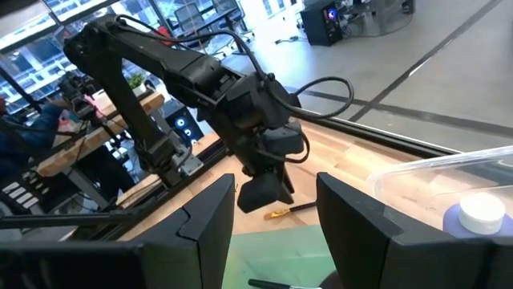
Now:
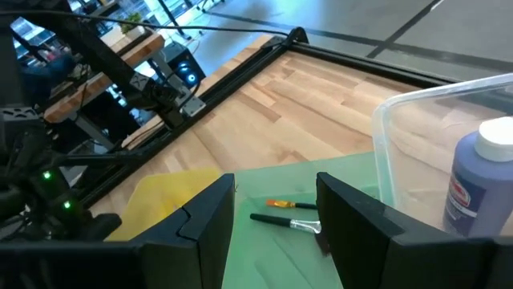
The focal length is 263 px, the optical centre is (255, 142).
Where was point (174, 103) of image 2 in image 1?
[173, 162]
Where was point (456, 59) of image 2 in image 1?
[437, 119]
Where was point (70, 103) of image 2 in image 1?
[65, 157]
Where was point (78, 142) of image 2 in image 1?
[67, 196]
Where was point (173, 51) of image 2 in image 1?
[171, 108]
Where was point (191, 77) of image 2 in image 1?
[187, 132]
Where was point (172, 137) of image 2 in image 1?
[169, 196]
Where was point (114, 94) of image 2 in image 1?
[109, 147]
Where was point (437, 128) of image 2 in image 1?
[426, 193]
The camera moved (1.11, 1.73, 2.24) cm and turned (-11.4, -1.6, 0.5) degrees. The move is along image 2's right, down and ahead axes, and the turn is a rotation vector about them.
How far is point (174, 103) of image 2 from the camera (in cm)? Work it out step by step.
Match in image 1: (173, 162)
Lens distortion: small
Without the rotation = (173, 162) rotated by (11.4, 1.6, -0.5) degrees = (181, 110)
Parallax in x = 181 - 174 = 7 px, too small to triangulate
Depth ≈ 65.3 cm
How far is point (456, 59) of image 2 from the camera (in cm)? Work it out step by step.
Match in image 1: (437, 119)
Lens distortion: small
Without the rotation = (437, 119) rotated by (11.4, 1.6, -0.5) degrees = (455, 62)
Parallax in y = 62 - 59 = 3 px, too small to triangulate
Depth ≈ 156.9 cm
